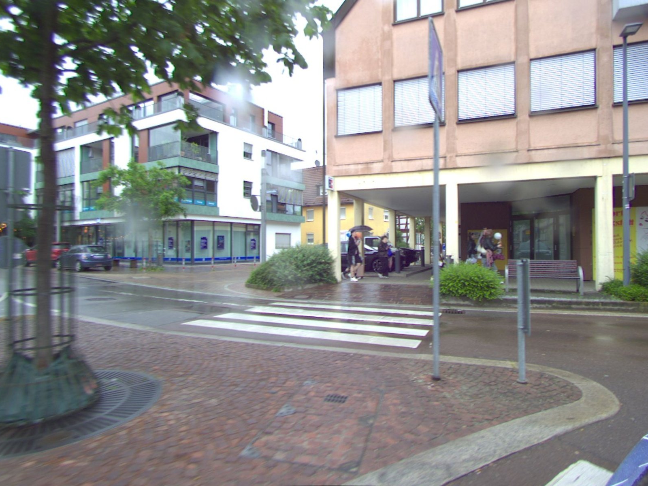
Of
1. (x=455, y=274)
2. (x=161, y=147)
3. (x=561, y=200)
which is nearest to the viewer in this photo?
(x=455, y=274)

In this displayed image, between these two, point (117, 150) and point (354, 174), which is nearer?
point (354, 174)

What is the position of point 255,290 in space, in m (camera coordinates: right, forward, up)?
(-2.13, 12.59, -1.42)

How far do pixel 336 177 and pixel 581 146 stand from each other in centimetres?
718

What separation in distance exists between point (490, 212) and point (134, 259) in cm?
2588

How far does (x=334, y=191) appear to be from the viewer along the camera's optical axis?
13.7 meters

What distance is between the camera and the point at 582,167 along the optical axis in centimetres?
1081

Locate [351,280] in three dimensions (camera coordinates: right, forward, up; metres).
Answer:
(0.99, 14.31, -1.27)

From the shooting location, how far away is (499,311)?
9134 millimetres

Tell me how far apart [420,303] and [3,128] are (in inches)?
1836

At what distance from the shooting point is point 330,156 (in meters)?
13.7

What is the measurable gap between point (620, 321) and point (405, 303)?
4407mm

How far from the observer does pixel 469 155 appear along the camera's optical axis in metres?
11.9

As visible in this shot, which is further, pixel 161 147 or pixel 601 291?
pixel 161 147

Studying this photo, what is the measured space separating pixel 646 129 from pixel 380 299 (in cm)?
806

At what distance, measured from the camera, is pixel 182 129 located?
15.1 feet

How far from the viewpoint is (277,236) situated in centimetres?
3534

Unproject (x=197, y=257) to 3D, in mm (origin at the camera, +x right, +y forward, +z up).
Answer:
(-8766, 27976, -962)

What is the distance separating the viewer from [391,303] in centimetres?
1005

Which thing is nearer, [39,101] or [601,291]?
[39,101]

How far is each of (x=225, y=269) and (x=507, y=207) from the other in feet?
53.2

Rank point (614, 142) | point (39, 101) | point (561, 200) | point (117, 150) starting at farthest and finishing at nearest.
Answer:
point (117, 150)
point (561, 200)
point (614, 142)
point (39, 101)

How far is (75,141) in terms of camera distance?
32.9 m
